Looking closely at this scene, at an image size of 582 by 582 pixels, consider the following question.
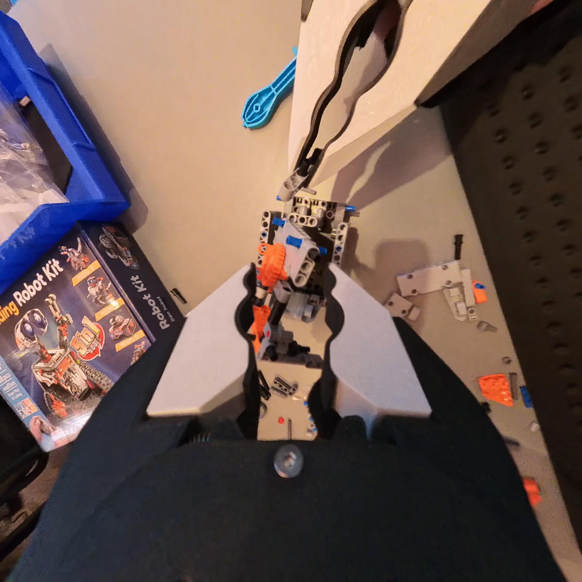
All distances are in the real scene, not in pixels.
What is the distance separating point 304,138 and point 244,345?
11.3 cm

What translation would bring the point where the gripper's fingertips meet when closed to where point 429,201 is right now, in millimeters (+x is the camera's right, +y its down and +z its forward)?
(133, -71, 83)

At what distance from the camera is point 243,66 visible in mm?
241

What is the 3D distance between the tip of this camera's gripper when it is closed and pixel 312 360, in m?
0.064

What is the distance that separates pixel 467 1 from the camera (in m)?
0.093

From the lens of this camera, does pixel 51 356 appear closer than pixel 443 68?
No

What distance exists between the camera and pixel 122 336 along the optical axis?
28.4 cm

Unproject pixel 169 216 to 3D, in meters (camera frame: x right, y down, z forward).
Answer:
(-0.148, -0.091, 0.299)

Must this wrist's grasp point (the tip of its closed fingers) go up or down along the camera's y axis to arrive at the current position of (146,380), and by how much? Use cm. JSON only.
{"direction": "down", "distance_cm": 4.1}

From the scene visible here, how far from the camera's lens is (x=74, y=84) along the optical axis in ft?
0.930

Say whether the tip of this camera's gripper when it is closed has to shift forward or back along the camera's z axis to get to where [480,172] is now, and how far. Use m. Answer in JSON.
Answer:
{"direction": "forward", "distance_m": 0.056}

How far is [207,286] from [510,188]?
319 millimetres

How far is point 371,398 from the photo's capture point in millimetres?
64

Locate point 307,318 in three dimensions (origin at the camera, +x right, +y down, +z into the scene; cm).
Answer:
(1.2, 2.1, 18.3)

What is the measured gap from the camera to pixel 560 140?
188 mm

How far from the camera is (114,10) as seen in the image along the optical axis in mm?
254

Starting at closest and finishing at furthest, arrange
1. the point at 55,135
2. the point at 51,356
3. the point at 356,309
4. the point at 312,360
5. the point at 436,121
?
the point at 356,309 < the point at 312,360 < the point at 436,121 < the point at 55,135 < the point at 51,356

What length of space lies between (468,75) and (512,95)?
3.7 cm

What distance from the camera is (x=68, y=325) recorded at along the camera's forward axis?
29.9 cm

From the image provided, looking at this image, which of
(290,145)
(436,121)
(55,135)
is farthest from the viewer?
(55,135)

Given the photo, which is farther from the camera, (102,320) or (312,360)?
(102,320)

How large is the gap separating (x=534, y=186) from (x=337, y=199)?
16.0cm

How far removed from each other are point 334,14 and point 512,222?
0.208 meters

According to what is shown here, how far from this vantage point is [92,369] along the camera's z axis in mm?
309

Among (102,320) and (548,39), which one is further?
(102,320)

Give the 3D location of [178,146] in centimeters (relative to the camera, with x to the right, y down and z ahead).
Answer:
(-12.7, -16.3, 27.5)
